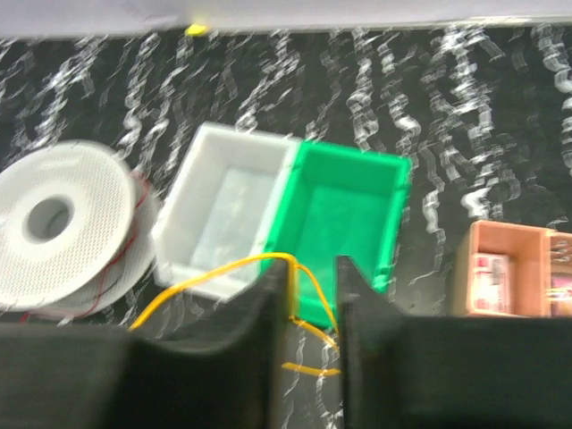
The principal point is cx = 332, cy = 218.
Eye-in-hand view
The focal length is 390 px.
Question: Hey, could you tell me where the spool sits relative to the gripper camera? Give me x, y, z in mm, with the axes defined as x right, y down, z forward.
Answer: (-294, 36, 410)

